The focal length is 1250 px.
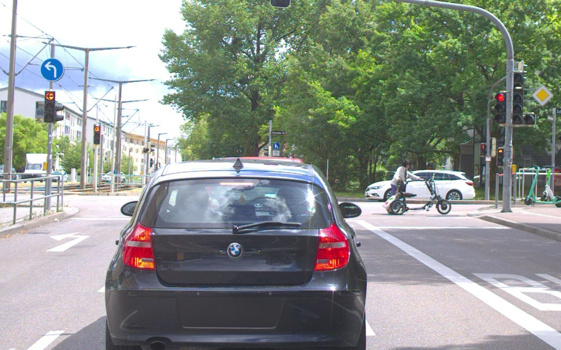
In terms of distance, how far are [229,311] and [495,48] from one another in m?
54.0

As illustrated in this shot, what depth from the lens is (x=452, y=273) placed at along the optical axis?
16.0 m

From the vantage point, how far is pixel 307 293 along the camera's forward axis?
765 centimetres

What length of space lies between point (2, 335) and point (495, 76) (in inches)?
2134

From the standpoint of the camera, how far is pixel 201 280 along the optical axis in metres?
7.65

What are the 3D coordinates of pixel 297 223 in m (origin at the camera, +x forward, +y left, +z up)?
(8.25, -0.11, -0.32)

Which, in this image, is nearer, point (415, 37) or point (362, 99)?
point (415, 37)

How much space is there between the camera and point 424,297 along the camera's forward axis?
43.0ft

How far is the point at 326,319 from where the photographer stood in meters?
7.60

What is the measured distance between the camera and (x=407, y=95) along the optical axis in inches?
2363

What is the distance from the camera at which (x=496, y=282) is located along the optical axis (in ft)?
49.2

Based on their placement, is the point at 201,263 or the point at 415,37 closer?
the point at 201,263

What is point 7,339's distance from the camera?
9.84m

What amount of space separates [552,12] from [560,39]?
1.71 m

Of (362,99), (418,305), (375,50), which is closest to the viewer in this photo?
(418,305)

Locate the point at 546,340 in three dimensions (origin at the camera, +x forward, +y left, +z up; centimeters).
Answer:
(1012, -216, -133)

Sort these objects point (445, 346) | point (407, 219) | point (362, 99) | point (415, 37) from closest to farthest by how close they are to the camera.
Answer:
point (445, 346) → point (407, 219) → point (415, 37) → point (362, 99)

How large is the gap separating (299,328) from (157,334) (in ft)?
2.92

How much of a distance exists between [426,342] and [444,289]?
4.04 meters

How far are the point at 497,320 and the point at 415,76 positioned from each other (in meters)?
50.0

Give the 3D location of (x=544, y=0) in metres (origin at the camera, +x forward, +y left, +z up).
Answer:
(59.02, -12.48, 8.23)

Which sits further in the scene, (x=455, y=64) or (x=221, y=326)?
(x=455, y=64)

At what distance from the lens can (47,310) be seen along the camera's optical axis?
11.7m
